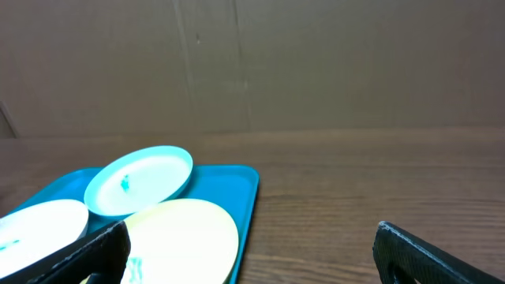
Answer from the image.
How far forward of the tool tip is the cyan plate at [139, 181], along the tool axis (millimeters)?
About 329 mm.
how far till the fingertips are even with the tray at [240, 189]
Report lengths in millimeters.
About 281 mm, forward only.
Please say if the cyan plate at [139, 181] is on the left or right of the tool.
Left, judging by the image.
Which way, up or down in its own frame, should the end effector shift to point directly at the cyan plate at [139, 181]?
You'd move down.
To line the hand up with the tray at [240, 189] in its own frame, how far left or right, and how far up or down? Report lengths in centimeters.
You'd move 1.8 cm to the left and 17.8 cm down.
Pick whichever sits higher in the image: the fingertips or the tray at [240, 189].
In the image, the tray at [240, 189] appears higher than the fingertips.
